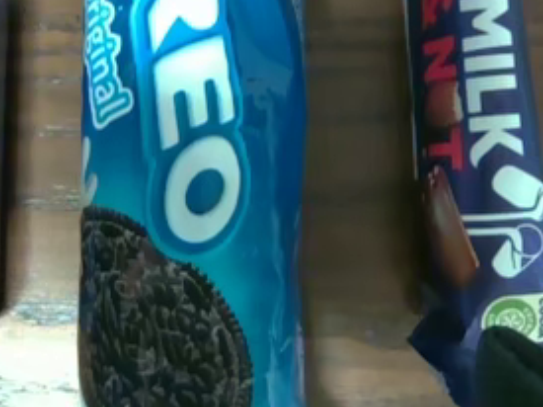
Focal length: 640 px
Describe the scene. Two snack packets lie side by side on a brown surface, seen from close above. The left one is bright blue with a large dark biscuit pictured on it, and the right one is dark blue or purple with white and red lettering. A dark shape shows at the lower right corner.
When you look at this picture and think about how far things are from the camera, which would you say is nearer, the spot at 338,66 or the point at 192,89? I'd say the point at 192,89.
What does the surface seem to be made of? Wood
If you stretched a string from the point at 192,89 straight to the spot at 470,259, how long would it be? Estimated: 6.2 centimeters.
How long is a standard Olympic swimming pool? An Olympic swimming pool is 50 metres long.
Check: the spot at 204,81 nearer than 20 centimeters to camera? Answer yes or no. Yes.
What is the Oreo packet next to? A dark blue or purple snack packet
depth from camera for the spot at 259,40 About 11.0 centimeters from the camera.
